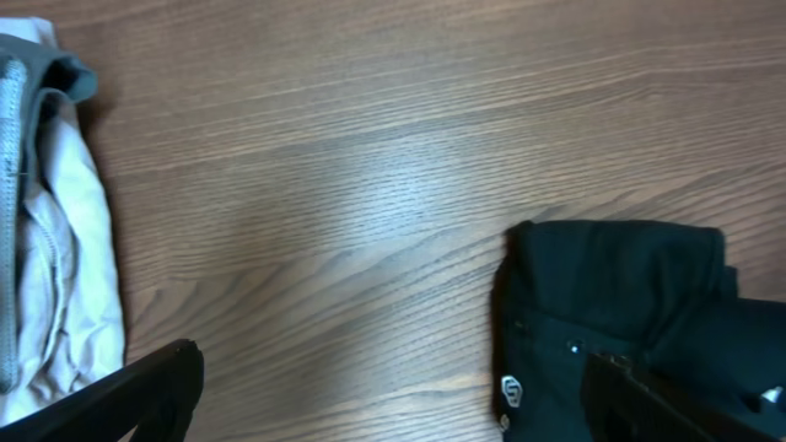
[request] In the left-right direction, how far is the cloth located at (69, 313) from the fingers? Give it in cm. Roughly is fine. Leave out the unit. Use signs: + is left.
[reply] 22
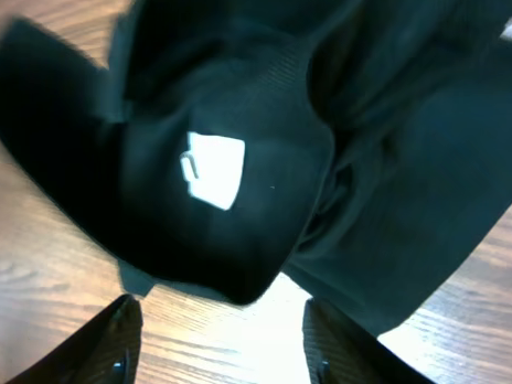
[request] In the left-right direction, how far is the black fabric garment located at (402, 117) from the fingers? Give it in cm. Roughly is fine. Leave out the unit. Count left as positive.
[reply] -9
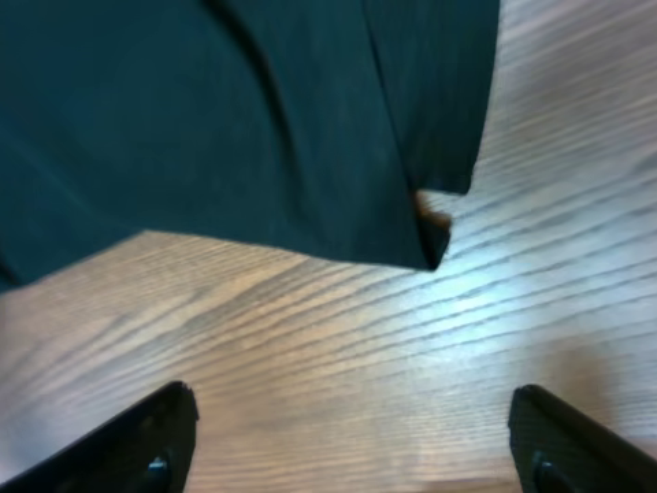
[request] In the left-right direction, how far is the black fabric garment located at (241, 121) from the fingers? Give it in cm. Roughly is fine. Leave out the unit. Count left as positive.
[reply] 5
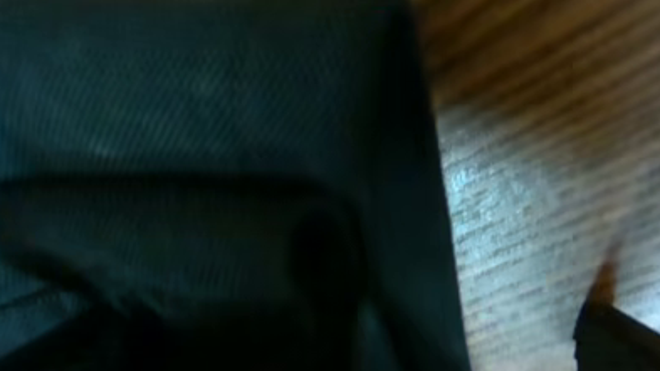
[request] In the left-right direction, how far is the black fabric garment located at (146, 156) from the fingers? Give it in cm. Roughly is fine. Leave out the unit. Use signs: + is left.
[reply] 3
